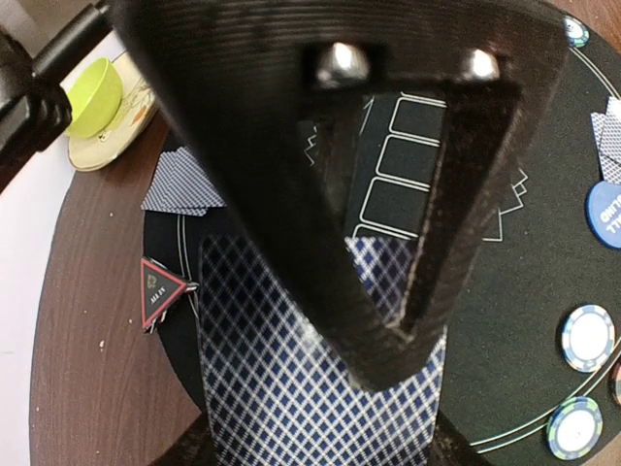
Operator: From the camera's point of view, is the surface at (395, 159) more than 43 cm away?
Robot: nope
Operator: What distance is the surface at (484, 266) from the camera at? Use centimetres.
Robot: 18.6 cm from the camera.
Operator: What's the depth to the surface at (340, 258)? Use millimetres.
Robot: Looks like 45 mm.
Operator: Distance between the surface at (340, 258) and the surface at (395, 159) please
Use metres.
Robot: Straight line: 0.192 m.
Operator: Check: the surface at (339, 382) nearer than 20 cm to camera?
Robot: yep
